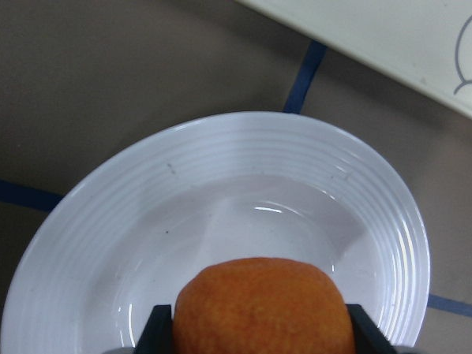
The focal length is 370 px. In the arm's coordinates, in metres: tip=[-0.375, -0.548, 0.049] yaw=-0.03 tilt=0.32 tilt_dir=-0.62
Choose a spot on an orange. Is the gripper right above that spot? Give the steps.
Orange: pixel (255, 317)
Going straight down, the gripper lands at: (223, 265)
Offset right in the image ≈ -0.011 m, ignoring height (the point only appears right of the landing spot because of the viewpoint)
Offset up in the image ≈ 0.024 m, ignoring height (the point only appears below the landing spot because of the viewpoint)
Image right, in the arm's axes = (cos(yaw), sin(yaw)) = (cos(-0.03), sin(-0.03)) = (1.000, -0.030)
Image up, in the arm's axes = (-sin(yaw), cos(yaw)) = (0.030, 1.000)
Move = offset right × image right + offset up × image up = -0.011 × (1.000, -0.030) + 0.024 × (0.030, 1.000) = (-0.010, 0.024) m
Target = tip + move = (-0.375, -0.548) + (-0.010, 0.024) = (-0.385, -0.524) m
Length of the move = √((-0.010)² + 0.024²) = 0.026 m
Lined up (within 0.02 m)? 0.026 ≥ 0.02, so no
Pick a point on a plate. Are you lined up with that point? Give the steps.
Plate: pixel (223, 187)
Going straight down, the gripper lands at: (223, 265)
Offset right in the image ≈ -0.005 m
Offset up in the image ≈ 0.053 m
Image right, in the arm's axes = (cos(yaw), sin(yaw)) = (cos(-0.03), sin(-0.03)) = (1.000, -0.030)
Image up, in the arm's axes = (-sin(yaw), cos(yaw)) = (0.030, 1.000)
Move = offset right × image right + offset up × image up = -0.005 × (1.000, -0.030) + 0.053 × (0.030, 1.000) = (-0.003, 0.053) m
Target = tip + move = (-0.375, -0.548) + (-0.003, 0.053) = (-0.378, -0.495) m
Length of the move = √((-0.003)² + 0.053²) = 0.053 m
Lined up (within 0.02 m)? 0.053 ≥ 0.02, so no
